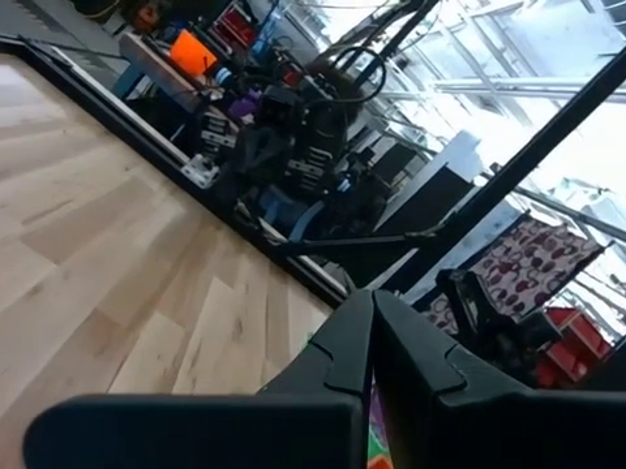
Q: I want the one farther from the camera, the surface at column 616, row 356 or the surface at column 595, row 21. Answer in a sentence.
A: Of the surface at column 616, row 356 and the surface at column 595, row 21, the more remote from the camera is the surface at column 595, row 21.
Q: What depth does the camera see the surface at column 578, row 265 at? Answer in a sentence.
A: The surface at column 578, row 265 is at a depth of 2.45 m.
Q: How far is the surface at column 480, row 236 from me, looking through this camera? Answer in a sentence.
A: The camera is separated from the surface at column 480, row 236 by 3.59 m.
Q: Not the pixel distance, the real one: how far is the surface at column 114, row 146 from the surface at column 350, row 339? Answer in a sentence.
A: The distance of the surface at column 114, row 146 from the surface at column 350, row 339 is about 0.67 m.
